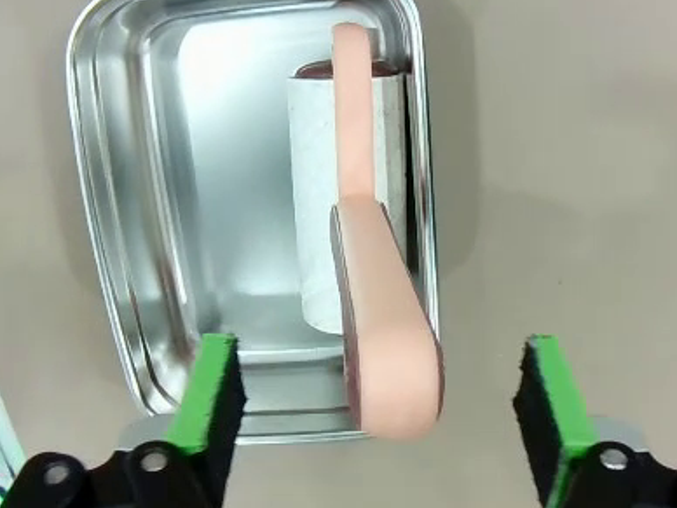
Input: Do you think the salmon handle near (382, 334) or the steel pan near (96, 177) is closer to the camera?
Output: The salmon handle.
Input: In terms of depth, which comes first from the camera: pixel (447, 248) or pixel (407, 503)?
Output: Pixel (447, 248).
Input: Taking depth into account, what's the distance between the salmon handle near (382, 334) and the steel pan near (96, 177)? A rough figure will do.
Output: Around 15 centimetres.
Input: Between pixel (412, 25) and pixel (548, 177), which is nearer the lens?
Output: Pixel (412, 25).
